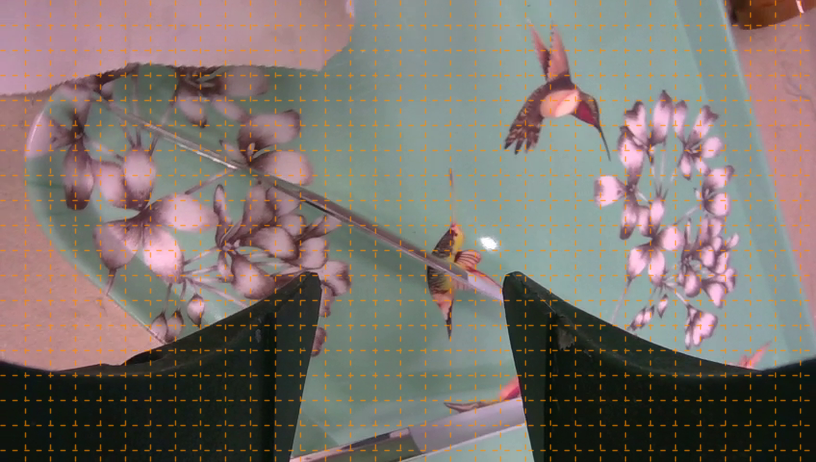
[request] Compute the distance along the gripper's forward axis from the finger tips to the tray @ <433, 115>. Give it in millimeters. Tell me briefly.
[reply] Still 81 mm.
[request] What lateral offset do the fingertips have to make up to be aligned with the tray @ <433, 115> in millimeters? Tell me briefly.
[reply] From here, 10 mm to the right.
